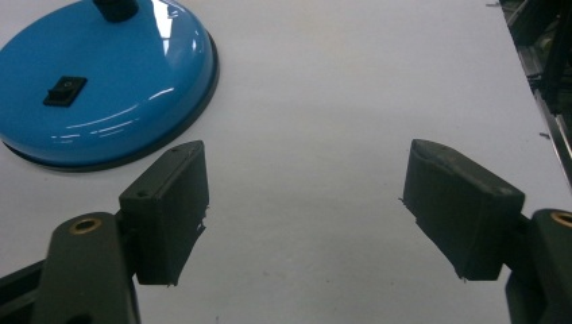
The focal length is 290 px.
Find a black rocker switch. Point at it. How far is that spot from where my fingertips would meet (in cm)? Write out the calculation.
Where the fingertips would meet: pixel (308, 178), depth: about 11.2 cm
Black rocker switch: pixel (65, 92), depth: about 15.7 cm
Forward = object depth - fingertip depth = 15.7 - 11.2 = 4.5 cm
Right of the fingertips: about -12.7 cm
Down from the fingertips: about -4.4 cm
Straight-line distance = sqrt(forward^2 + right^2 + down^2) = sqrt(4.5^2 + (-12.7)^2 + (-4.4)^2) = 14.2 cm
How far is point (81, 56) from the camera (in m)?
0.18
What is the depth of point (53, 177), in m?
0.16
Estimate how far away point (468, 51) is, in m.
0.20
